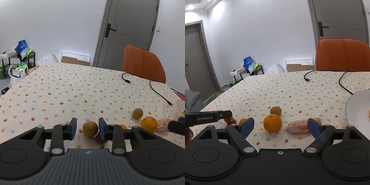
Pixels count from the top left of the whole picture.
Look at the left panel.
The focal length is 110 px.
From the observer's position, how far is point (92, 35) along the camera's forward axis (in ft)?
4.765

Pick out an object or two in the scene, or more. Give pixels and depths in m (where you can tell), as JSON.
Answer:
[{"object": "peeled citrus segment", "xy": [163, 124], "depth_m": 0.199}, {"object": "orange chair", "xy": [143, 64], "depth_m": 0.679}, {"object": "red plum", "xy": [101, 138]}, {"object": "small orange", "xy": [123, 126]}, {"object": "brown-green round fruit", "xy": [90, 128], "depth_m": 0.154}, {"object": "black cable", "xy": [169, 103]}]

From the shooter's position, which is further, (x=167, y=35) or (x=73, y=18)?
(x=73, y=18)

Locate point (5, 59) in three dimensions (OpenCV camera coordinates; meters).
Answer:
(-1.572, -0.621, 1.371)

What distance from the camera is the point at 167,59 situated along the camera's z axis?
1103mm

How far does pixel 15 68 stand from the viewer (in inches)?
48.94

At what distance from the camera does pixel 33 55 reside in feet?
4.919

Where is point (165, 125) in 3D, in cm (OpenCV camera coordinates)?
(17.2, 7.5, 19.7)

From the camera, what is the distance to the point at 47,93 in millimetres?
242

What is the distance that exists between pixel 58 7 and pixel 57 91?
1.654m

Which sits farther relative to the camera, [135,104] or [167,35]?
[167,35]

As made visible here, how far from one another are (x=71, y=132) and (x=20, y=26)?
6.673 feet

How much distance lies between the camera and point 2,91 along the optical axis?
116.3 cm

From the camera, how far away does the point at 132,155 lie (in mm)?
53

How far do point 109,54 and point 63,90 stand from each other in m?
1.500

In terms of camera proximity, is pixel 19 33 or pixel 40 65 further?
pixel 19 33

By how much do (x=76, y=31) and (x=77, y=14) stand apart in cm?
30.4

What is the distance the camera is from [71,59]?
1.561 meters
